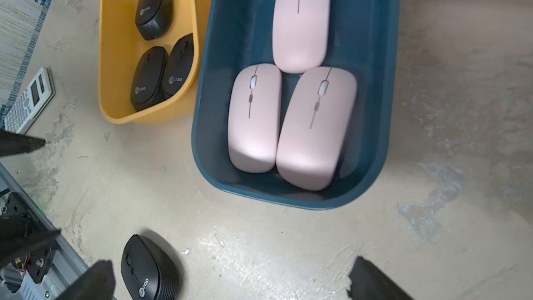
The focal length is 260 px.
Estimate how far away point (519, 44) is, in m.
0.197
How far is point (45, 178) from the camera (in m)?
0.490
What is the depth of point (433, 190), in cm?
20.7
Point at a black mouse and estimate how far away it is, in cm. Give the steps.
Position in the image: (147, 266)
Edges: (126, 286), (172, 263)
Span in pixels = √((172 - 126)² + (286 - 263)²) = 51 px
Physical span ≈ 6.2 cm
Distance = focal length · physical span / span in pixels = 260 · 6.2 / 51 = 31.6 cm
